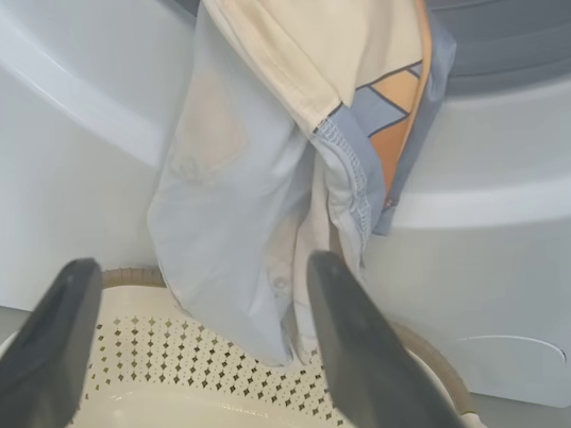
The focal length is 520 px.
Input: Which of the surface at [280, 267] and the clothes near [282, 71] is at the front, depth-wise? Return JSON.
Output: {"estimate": "clothes near [282, 71]"}
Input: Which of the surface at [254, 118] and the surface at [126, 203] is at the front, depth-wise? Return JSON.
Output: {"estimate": "surface at [254, 118]"}
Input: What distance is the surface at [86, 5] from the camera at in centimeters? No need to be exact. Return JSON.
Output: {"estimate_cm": 21}
